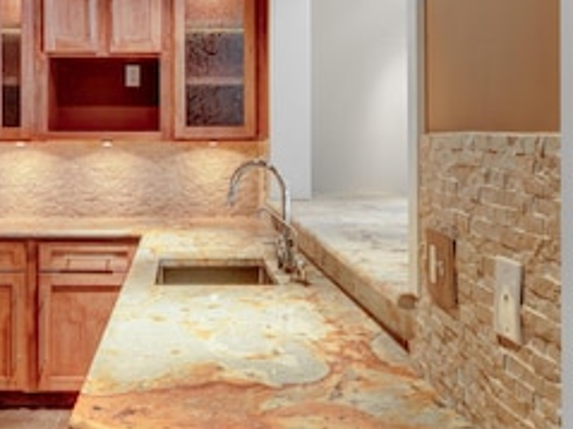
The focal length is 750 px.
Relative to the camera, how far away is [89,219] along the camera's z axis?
444 centimetres

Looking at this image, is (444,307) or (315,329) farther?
(315,329)

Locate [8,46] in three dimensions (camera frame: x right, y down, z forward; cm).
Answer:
(-160, -97, 407)

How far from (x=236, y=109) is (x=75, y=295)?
4.60ft

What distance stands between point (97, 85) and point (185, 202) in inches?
35.9

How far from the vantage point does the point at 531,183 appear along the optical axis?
1.11 meters

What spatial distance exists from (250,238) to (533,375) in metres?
2.58

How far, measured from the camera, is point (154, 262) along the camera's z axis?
2.94 m

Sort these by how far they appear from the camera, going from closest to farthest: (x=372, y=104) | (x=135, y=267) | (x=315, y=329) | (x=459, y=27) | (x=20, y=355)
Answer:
(x=459, y=27), (x=315, y=329), (x=135, y=267), (x=20, y=355), (x=372, y=104)

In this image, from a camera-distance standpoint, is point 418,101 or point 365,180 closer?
point 418,101

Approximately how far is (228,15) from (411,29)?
2821 mm

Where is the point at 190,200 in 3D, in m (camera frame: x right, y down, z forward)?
(-0.60, -0.09, 4.58)

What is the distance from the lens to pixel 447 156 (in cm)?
142

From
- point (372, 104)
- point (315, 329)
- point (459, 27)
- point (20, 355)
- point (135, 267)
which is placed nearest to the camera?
point (459, 27)

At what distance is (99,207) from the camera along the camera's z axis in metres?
4.53

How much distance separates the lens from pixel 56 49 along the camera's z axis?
409cm

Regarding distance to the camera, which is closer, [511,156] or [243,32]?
[511,156]

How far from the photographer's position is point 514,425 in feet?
3.84

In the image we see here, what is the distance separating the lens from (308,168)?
415 cm

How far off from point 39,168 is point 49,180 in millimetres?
95

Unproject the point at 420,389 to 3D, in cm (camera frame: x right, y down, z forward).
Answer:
(24, 33, 152)

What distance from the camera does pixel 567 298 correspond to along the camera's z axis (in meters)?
1.01

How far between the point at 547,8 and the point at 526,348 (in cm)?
47
